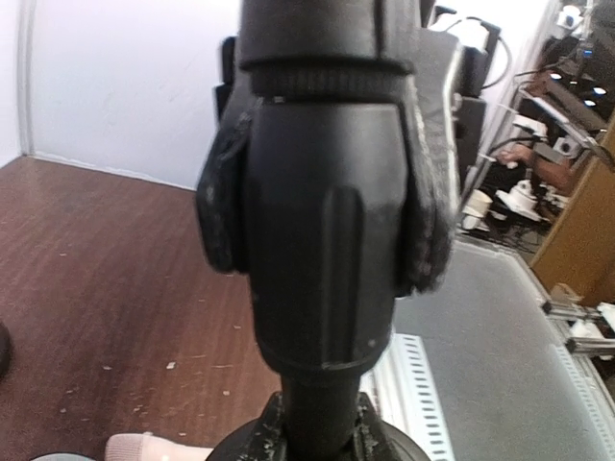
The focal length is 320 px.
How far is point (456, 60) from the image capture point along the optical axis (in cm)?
7.1

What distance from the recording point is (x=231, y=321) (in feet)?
1.211

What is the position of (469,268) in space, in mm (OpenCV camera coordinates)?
(328, 61, 637)

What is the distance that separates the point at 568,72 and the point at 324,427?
72.4 cm

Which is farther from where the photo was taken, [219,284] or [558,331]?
[558,331]

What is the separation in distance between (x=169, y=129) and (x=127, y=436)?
1.814 ft

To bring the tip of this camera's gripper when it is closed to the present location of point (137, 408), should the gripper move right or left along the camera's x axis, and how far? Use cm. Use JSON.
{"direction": "left", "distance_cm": 16.8}

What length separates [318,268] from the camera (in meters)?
0.043

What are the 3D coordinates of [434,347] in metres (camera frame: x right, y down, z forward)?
(0.170, 0.153, 0.424)

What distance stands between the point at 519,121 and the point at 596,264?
7.515 ft

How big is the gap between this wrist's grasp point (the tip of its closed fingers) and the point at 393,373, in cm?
31.3

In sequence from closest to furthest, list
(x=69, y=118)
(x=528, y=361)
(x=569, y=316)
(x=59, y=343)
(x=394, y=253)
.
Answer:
(x=394, y=253)
(x=59, y=343)
(x=528, y=361)
(x=69, y=118)
(x=569, y=316)

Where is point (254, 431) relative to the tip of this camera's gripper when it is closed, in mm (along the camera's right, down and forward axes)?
(-16, -6, -24)

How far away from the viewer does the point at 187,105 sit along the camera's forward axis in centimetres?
55.0

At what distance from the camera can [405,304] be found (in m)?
0.485

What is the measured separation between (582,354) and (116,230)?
89.8 cm

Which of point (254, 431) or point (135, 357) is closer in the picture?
point (254, 431)

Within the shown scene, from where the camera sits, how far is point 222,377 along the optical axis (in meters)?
0.305

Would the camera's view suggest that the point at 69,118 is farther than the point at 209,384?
Yes

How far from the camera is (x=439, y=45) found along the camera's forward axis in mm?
73

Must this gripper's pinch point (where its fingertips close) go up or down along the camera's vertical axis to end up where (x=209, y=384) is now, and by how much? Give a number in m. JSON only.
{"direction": "down", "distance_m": 0.093}

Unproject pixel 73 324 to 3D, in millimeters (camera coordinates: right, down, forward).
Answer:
(-272, 94, 285)

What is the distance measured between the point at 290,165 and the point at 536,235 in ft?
13.638

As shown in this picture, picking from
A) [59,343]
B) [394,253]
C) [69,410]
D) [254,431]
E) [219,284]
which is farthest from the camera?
[219,284]

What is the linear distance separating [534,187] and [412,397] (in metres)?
1.164

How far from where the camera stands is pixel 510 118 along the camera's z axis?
54.7 centimetres

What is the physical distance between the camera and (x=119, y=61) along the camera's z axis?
484mm
